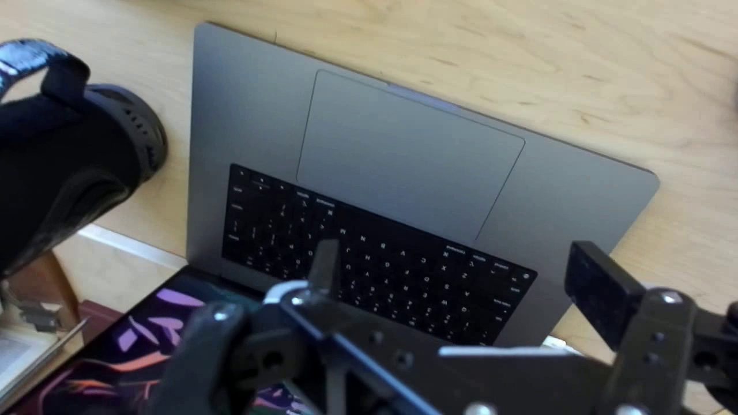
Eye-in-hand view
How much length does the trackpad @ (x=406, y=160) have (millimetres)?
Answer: 159 mm
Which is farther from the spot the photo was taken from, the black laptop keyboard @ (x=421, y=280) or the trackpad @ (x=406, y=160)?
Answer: the black laptop keyboard
